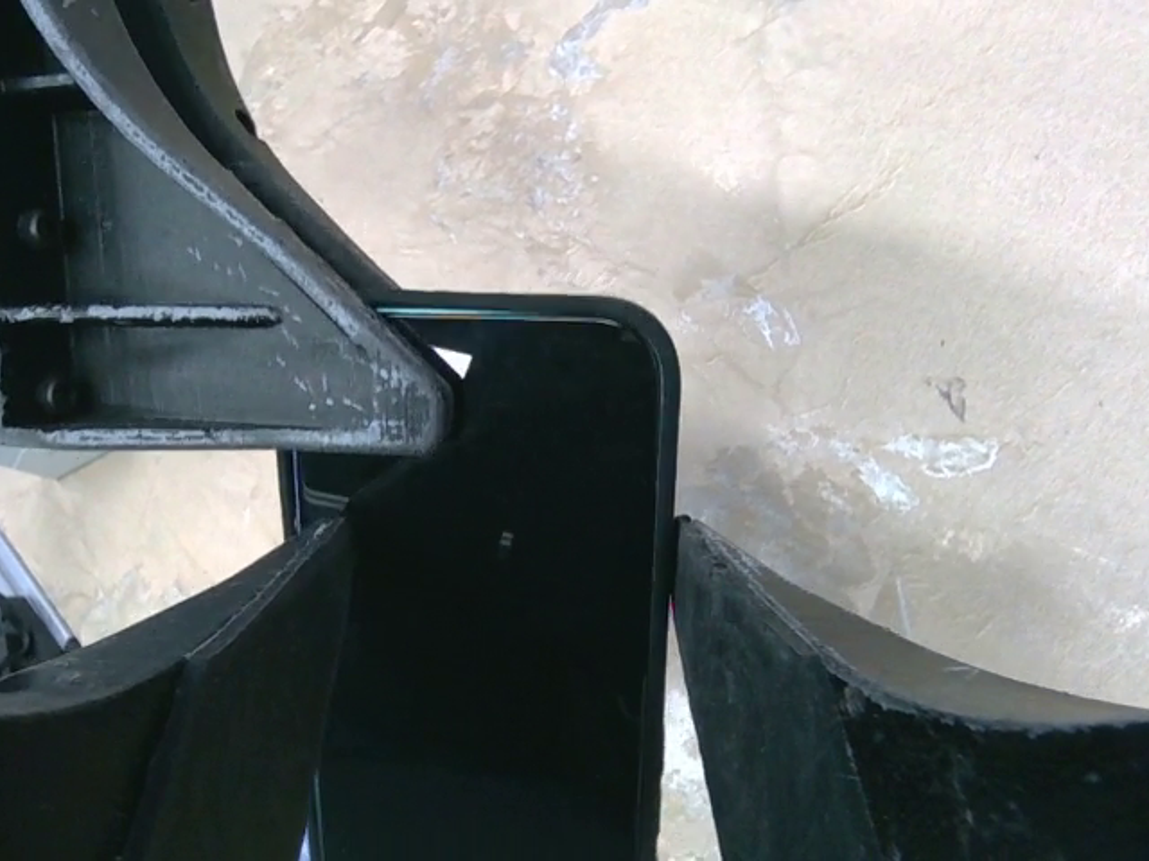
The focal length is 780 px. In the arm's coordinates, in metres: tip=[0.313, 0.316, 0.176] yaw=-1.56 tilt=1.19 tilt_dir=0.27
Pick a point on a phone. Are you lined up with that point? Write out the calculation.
Phone: pixel (492, 752)
Where the gripper would land if it went straight down: (500, 578)
Gap right in the picture ~ -0.009 m
Gap up in the picture ~ -0.032 m
Picture right, in the arm's axes = (cos(yaw), sin(yaw)) = (cos(-1.56), sin(-1.56)) = (0.011, -1.000)
Picture up, in the arm's axes = (-sin(yaw), cos(yaw)) = (1.000, 0.011)
Move = gap right * picture right + gap up * picture up = -0.009 * (0.011, -1.000) + (-0.032) * (1.000, 0.011) = (-0.032, 0.009) m
New position = tip + move = (0.313, 0.316) + (-0.032, 0.009) = (0.281, 0.325) m
Distance to move = sqrt((-0.032)**2 + 0.009**2) = 0.033 m
Lined up (within 0.02 m)? 0.033 >= 0.02, so no
